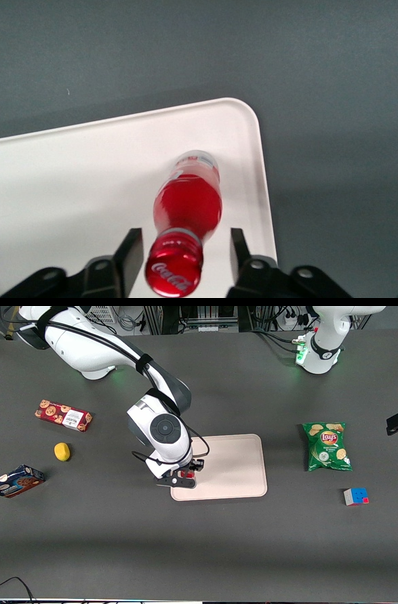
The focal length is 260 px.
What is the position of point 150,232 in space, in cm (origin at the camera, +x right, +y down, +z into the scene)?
(-6.0, 10.2, 31.8)

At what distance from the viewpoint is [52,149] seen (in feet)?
0.990

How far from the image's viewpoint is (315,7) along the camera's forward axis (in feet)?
0.903

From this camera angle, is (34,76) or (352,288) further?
(352,288)

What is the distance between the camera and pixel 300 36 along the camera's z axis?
0.920 ft

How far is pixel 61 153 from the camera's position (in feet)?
0.992

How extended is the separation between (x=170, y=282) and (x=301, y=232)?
0.243 m

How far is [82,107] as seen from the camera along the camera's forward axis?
0.295 m

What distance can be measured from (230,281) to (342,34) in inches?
12.51

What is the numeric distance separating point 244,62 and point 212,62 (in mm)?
35

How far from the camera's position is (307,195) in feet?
1.013

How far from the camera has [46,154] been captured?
303 millimetres

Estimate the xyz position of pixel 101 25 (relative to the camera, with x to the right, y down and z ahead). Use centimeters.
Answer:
(-10.5, -13.3, 28.1)

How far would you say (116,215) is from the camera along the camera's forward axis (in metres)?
0.314

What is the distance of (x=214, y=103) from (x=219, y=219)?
14.5 centimetres

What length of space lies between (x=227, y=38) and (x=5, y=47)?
243 mm

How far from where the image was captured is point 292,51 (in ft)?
0.928

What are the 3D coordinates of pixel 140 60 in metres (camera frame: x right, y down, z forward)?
(-0.064, -0.098, 0.286)

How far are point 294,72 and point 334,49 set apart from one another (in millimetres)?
49

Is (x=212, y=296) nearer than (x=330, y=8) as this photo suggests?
No

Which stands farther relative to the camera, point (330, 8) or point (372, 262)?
point (372, 262)
